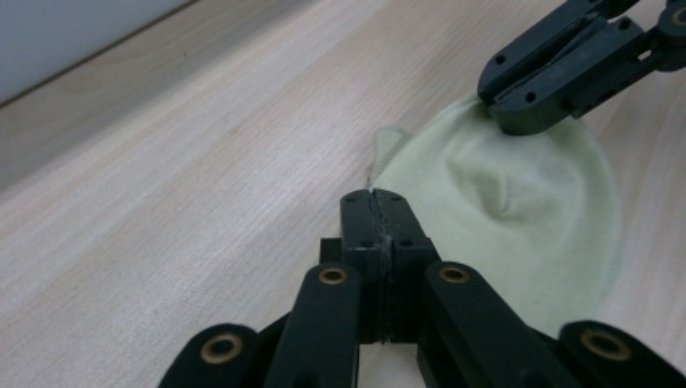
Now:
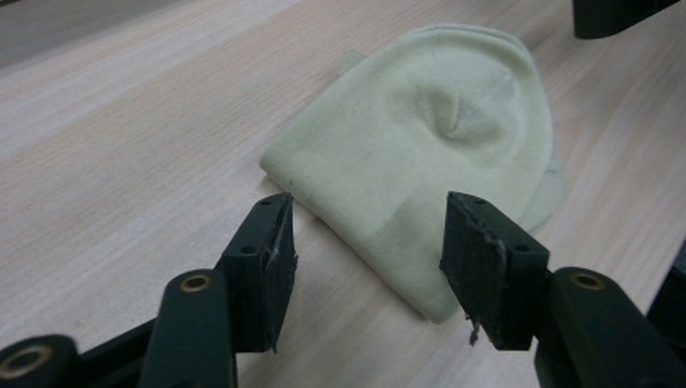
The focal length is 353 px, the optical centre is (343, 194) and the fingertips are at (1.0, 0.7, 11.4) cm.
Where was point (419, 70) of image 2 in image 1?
[458, 151]
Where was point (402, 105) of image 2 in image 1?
[446, 190]
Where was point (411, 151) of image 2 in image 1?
[464, 238]
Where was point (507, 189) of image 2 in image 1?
[575, 270]
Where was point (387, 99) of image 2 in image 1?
[433, 185]
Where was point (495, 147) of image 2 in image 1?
[555, 220]
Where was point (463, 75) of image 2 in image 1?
[504, 152]
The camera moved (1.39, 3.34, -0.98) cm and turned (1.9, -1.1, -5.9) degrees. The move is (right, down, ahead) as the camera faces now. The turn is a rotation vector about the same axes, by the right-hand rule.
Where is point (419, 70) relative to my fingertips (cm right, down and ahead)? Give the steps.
In image 1: (458, 151)
Lens distortion: small
With the camera's turn undone = (458, 151) rotated by (-1.9, 1.1, 5.9) degrees = (468, 175)
Shift in y = 175 - 70 = 105 px
Pixels from centre = 175 - 194 = -19 px
Depth = (focal length × move down - pixels from centre × move ahead) / shift = (353 × 3.34 - (-19) × (-0.98)) / 105 = (1179.02 - 18.62) / 105 = 1160.4 / 105 = 11.1 cm
Right of the camera = (x - centre x) × depth / focal length = (419 - 343) × 11.1 / 353 = 2.4 cm
Down from the camera = (y - centre y) × depth / focal length = (70 - 194) × 11.1 / 353 = -3.9 cm
From the fingertips = (right, down, depth) - fingertips = (2.4, -3.9, 11.1) - (1.0, 0.7, 11.4) = (1.4, -4.6, -0.3) cm
If I closed now, would that point be between the fingertips? no
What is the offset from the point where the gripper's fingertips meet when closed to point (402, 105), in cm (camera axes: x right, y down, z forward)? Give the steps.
In image 1: (446, 190)
Lens distortion: small
With the camera's turn undone = (446, 190) rotated by (-1.9, 1.1, 5.9) degrees = (453, 213)
Shift in y = 213 - 105 = 108 px
Pixels from centre = 213 - 194 = 19 px
Depth = (focal length × move down - pixels from centre × move ahead) / shift = (353 × 3.34 - 19 × (-0.98)) / 108 = (1179.02 - (-18.62)) / 108 = 1197.64 / 108 = 11.1 cm
Right of the camera = (x - centre x) × depth / focal length = (402 - 343) × 11.1 / 353 = 1.9 cm
Down from the camera = (y - centre y) × depth / focal length = (105 - 194) × 11.1 / 353 = -2.8 cm
From the fingertips = (right, down, depth) - fingertips = (1.9, -2.8, 11.1) - (1.0, 0.7, 11.4) = (0.9, -3.5, -0.3) cm
If I closed now, would that point be between the fingertips? no
